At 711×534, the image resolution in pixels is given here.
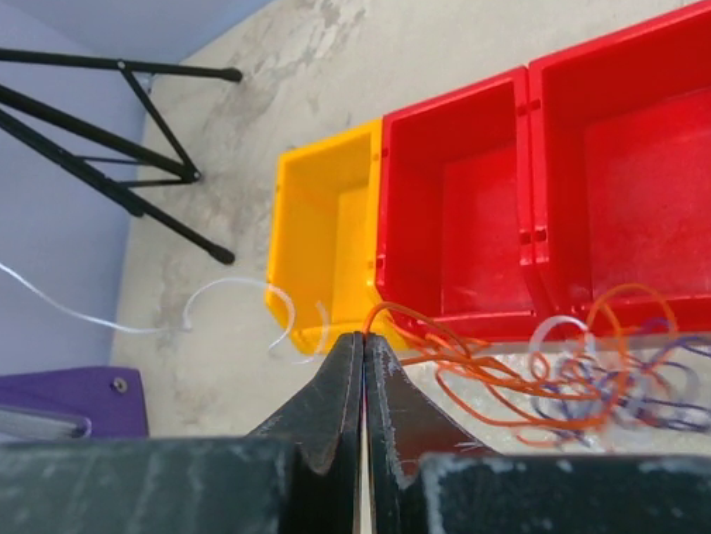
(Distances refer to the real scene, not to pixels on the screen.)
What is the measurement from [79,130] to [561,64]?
0.508m

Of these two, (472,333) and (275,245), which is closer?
(472,333)

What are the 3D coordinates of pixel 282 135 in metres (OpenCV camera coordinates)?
(-0.085, -0.153, 0.652)

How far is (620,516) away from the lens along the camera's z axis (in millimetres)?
30

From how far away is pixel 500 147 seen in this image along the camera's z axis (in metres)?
0.452

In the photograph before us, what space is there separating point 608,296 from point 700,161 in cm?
10.5

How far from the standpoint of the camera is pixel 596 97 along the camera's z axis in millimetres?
378

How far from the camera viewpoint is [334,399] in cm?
9.5

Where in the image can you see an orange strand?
(441, 333)

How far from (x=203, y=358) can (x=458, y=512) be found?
2.133 feet

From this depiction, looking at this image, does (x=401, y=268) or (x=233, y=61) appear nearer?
(x=401, y=268)

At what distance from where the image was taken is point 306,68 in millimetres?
655

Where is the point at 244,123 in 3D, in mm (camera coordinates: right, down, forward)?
(-141, -182, 711)

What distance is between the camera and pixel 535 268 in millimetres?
330

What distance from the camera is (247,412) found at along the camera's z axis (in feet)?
1.894

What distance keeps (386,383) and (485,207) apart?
0.368 m

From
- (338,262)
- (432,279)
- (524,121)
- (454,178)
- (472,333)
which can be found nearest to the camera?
(524,121)

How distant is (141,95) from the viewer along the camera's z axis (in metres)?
0.655
